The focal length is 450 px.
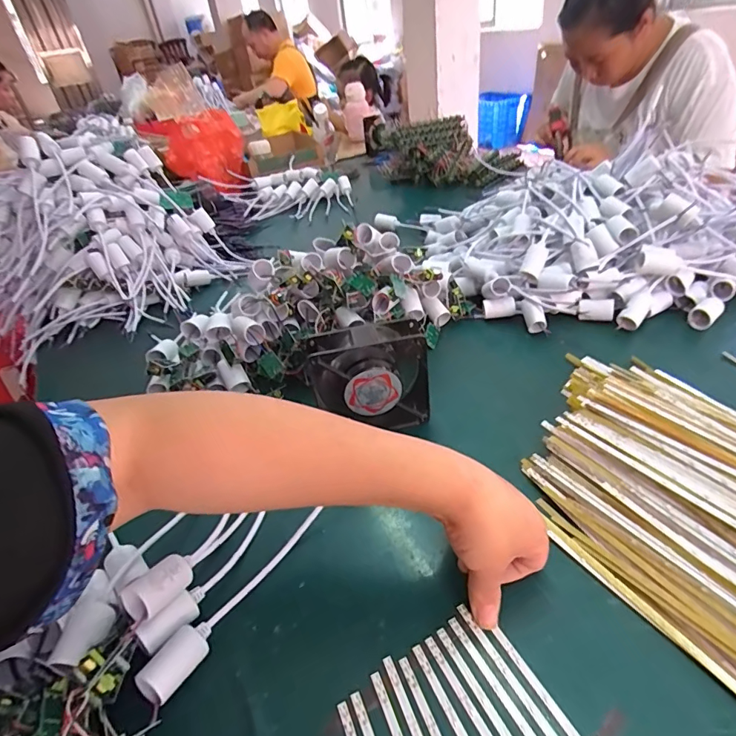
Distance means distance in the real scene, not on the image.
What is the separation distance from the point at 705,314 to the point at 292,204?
3.190ft

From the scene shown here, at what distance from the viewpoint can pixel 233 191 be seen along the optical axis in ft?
4.078

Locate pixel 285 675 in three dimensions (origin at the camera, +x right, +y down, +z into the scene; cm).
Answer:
(-5.9, 22.1, 32.5)

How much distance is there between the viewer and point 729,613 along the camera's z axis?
12.24 inches

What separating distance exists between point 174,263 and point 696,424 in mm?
888

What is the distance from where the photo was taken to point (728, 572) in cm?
32.6

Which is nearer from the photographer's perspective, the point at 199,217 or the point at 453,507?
the point at 453,507

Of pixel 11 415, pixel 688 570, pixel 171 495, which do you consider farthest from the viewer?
pixel 688 570

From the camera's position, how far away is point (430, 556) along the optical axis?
0.383m

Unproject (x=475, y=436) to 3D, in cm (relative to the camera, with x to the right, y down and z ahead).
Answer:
(11.7, 7.5, 49.2)

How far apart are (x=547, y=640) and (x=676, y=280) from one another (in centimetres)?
51.4

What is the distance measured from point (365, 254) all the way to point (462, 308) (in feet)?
0.560

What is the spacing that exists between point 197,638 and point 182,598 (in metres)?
0.033

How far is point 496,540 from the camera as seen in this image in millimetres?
306

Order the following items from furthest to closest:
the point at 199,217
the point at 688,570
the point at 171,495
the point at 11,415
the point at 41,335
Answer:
1. the point at 199,217
2. the point at 41,335
3. the point at 688,570
4. the point at 171,495
5. the point at 11,415

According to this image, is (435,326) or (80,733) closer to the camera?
(80,733)

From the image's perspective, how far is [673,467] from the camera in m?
0.385

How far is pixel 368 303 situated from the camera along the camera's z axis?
1.962 ft

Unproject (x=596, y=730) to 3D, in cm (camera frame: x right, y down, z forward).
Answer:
(14.3, 22.6, 28.1)

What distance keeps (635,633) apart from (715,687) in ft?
0.162

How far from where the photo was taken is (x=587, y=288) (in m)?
0.631

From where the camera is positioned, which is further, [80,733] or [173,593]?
[173,593]

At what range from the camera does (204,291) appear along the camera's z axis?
2.889 feet
